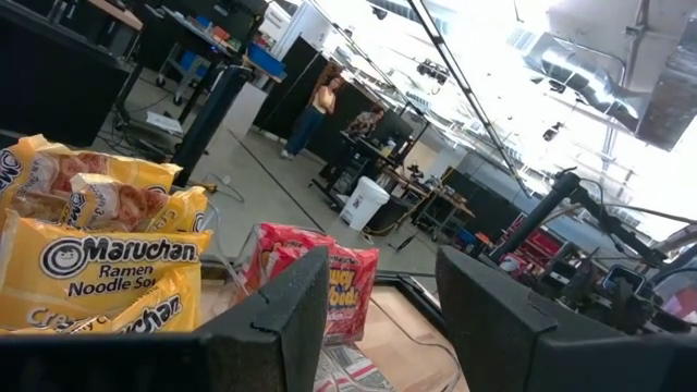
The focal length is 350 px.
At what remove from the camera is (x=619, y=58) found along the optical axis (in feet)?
9.989

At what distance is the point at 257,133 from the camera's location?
18.392 feet

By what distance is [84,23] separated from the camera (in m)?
2.449

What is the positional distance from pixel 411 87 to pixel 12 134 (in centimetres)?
437.0

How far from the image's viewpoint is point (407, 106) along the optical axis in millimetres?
5080

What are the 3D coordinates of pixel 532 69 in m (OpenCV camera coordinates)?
(1.767, -1.273, 3.427)

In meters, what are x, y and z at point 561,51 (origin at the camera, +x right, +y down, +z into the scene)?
(1.920, -1.349, 3.195)

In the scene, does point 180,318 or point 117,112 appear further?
point 117,112

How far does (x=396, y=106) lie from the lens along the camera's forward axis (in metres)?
5.107

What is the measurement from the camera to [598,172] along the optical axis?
416.9 cm

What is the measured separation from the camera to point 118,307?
0.760ft

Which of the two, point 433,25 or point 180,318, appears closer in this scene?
point 180,318

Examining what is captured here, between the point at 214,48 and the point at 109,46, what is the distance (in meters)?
0.746

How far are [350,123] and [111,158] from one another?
494.8 centimetres

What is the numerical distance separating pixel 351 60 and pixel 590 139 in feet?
11.015

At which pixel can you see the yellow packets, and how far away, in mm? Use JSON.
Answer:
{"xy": [94, 261], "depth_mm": 214}

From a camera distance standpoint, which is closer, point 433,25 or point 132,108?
point 132,108

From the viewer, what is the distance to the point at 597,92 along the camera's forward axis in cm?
323.1
